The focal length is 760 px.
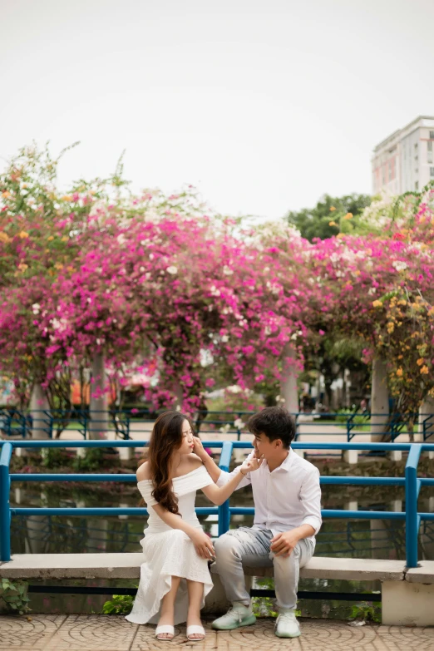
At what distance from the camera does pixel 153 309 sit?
1329cm

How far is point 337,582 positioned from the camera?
29.2 feet

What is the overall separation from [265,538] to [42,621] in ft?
4.26

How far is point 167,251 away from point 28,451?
5.76 meters

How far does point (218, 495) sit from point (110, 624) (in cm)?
90

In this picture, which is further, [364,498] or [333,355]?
[333,355]

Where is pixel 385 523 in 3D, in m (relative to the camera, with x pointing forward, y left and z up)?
(12.23, -2.71, -3.19)

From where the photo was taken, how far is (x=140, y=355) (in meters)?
15.8

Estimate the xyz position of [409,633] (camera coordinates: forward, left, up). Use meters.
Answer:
(3.96, -1.01, -1.61)

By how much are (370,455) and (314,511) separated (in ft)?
38.4

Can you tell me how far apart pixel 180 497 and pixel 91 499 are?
428 inches

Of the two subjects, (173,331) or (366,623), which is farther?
(173,331)

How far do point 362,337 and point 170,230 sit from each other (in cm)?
424

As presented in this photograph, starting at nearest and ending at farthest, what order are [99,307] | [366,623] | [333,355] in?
[366,623], [99,307], [333,355]

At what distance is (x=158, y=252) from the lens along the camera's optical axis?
13102mm

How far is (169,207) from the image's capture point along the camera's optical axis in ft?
47.2

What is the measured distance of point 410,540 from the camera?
13.7ft

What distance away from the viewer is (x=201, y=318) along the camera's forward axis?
13.4m

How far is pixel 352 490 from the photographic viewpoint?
14.8 meters

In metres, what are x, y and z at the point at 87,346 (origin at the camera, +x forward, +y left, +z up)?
(14.43, 2.46, -0.40)

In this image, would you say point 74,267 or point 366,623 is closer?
point 366,623

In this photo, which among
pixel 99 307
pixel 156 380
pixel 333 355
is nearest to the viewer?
pixel 99 307

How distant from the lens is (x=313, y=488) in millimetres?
4027
